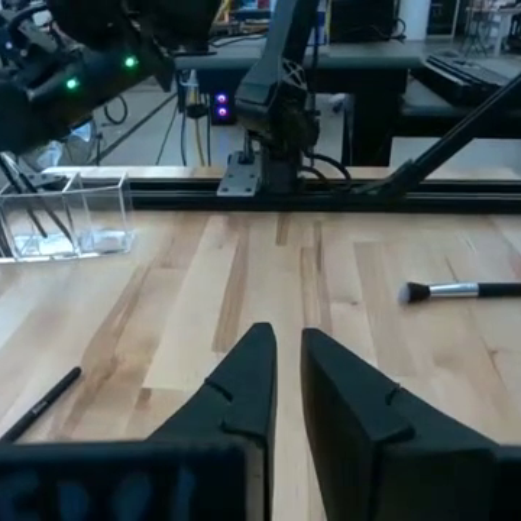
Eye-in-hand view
Query: From the tips of the fingers, how far is it to the thin dark handle @ 492,290? Round it.
Result: Around 0.38m, I'd say.
Query: From the tips of the fingers, how far is it to the makeup brush @ 414,294? Round it.
Result: Around 0.34m, I'd say.
